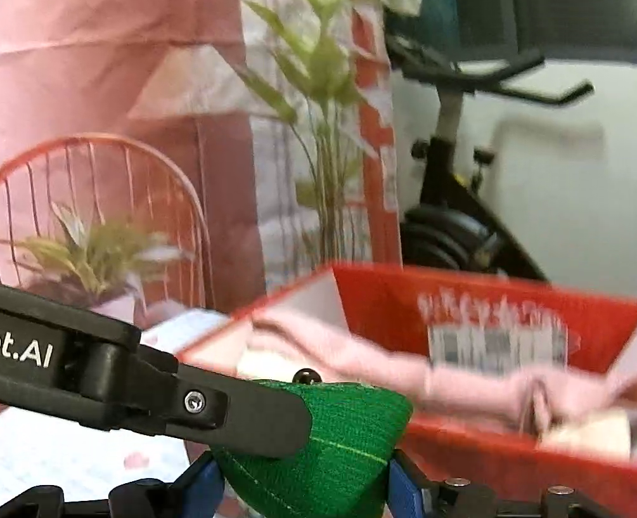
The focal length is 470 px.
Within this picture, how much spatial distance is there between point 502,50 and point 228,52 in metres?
0.97

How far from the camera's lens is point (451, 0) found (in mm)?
1431

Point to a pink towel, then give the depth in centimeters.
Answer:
[484, 382], 30.7 centimeters

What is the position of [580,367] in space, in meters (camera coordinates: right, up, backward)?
(0.228, -0.084, -0.357)

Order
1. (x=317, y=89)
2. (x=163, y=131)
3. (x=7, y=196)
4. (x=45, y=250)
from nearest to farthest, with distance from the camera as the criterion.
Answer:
(x=7, y=196)
(x=45, y=250)
(x=163, y=131)
(x=317, y=89)

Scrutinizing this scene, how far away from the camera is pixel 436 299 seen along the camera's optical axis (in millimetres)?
417

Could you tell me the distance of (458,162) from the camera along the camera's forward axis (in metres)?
1.13

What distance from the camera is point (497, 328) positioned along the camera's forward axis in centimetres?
39.1

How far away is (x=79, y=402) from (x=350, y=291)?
0.40 m

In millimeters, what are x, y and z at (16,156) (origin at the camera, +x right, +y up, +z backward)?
(-402, 158, -539)

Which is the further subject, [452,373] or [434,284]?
[434,284]

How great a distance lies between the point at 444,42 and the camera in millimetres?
1489

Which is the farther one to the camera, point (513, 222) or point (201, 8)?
point (513, 222)

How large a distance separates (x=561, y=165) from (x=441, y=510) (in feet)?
4.21

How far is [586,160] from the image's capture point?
1.10m

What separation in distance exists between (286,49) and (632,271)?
0.99 metres

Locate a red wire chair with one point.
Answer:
(85,204)

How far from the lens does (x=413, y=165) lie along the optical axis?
1.19m

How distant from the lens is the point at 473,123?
52.38 inches
